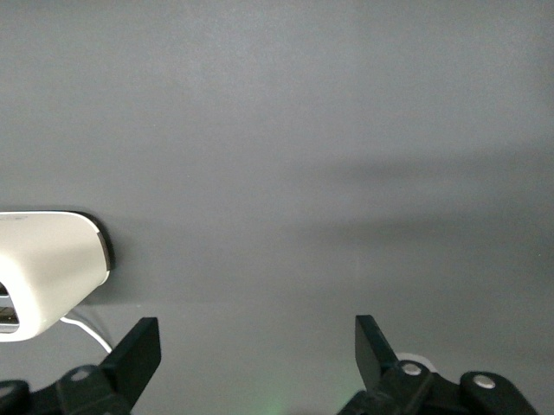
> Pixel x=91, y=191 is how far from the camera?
It's about 52.6 cm away.
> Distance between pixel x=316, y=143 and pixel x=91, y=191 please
35.9 cm
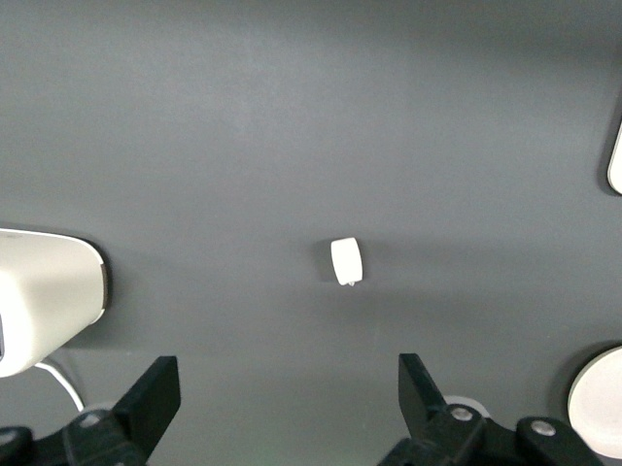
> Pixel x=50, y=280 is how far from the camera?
It's about 44.3 cm away.
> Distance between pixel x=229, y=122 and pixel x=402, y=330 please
39.0 cm
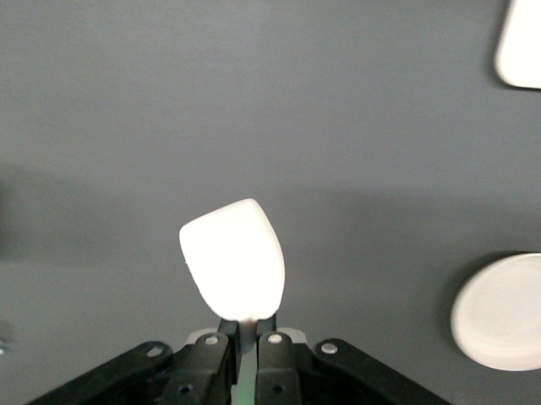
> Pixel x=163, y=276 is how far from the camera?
It's about 50.5 cm away.
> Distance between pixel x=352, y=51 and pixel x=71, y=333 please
61.7 cm
